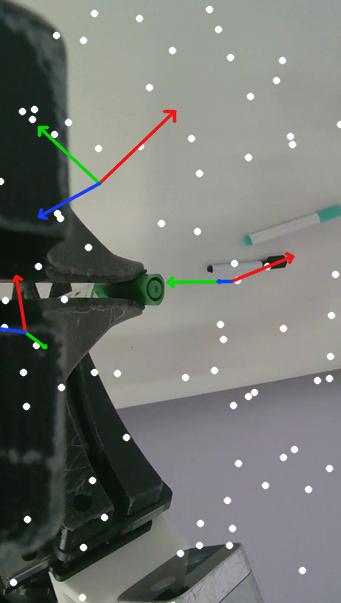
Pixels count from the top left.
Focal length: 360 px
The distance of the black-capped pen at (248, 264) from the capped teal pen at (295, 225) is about 73 millimetres.
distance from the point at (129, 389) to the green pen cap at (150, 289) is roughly 500 millimetres
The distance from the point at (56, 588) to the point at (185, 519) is 488 millimetres.
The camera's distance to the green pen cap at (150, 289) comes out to 138 millimetres.
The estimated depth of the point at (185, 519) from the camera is 579 millimetres.
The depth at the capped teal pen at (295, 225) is 430 millimetres.
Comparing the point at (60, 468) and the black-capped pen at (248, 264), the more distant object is the black-capped pen at (248, 264).
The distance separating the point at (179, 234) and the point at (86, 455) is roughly 283 millimetres.
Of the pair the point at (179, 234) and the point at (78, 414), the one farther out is the point at (179, 234).
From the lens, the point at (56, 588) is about 153 millimetres away.
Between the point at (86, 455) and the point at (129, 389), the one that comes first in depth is the point at (86, 455).
